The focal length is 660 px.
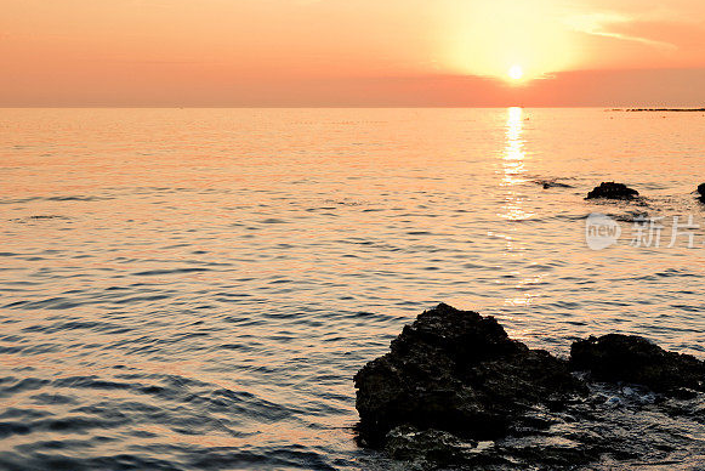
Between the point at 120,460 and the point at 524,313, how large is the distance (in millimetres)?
10986

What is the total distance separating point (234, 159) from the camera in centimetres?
7429

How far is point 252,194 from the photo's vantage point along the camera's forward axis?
4463 centimetres

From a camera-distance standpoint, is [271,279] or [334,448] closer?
[334,448]

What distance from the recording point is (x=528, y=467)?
8.94 metres

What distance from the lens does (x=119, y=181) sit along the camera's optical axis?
50.1 meters

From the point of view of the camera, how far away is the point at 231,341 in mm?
15147

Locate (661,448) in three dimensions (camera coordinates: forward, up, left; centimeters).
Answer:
(938, -304, -443)

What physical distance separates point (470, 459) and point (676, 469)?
2.73 m

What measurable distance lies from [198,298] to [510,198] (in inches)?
1132

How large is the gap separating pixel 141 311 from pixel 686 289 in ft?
51.3

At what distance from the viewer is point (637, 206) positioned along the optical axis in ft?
123

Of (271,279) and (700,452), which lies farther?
(271,279)

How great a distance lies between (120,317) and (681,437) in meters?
13.0

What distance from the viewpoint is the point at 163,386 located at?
1240cm

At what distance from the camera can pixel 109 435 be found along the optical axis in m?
10.3

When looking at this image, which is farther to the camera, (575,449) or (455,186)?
(455,186)

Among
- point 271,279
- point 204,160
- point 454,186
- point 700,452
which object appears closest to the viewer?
point 700,452

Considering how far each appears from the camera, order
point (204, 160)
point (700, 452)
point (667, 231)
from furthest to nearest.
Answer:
1. point (204, 160)
2. point (667, 231)
3. point (700, 452)

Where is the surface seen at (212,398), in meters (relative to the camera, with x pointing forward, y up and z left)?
(11.86, -2.90, 2.48)

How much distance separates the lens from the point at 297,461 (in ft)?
31.1

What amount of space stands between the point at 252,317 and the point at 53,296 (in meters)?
6.09

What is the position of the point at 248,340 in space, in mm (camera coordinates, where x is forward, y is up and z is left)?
(15223, -2401, 2381)
